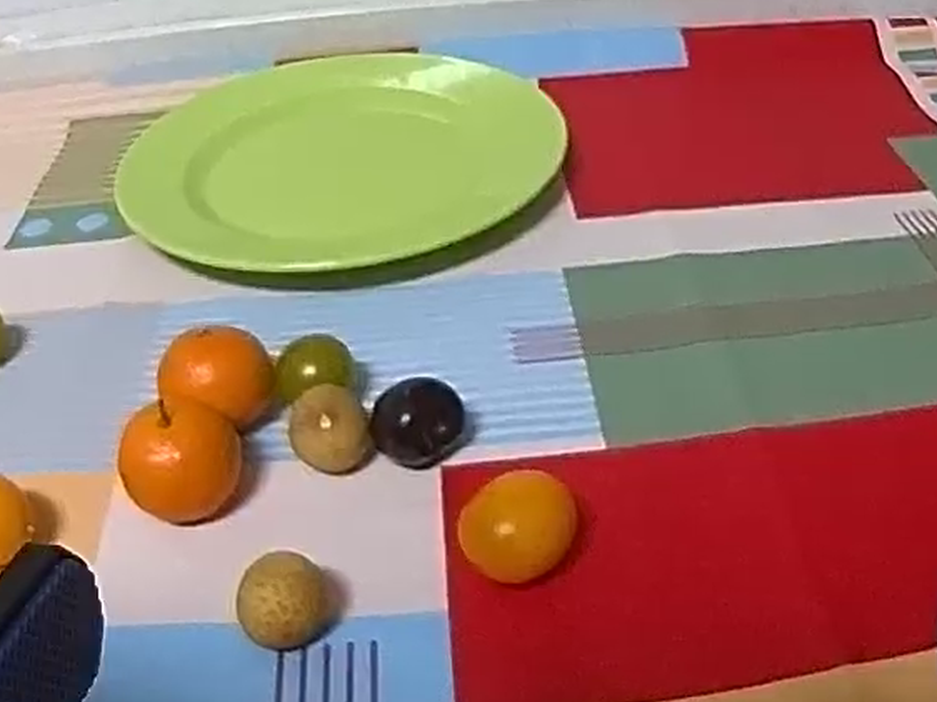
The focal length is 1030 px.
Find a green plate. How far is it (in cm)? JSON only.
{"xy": [342, 162], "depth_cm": 49.9}
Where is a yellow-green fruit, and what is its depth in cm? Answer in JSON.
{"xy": [287, 607], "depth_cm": 25.7}
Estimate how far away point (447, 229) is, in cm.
41.9
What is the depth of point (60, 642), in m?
0.093
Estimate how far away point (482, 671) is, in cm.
25.9
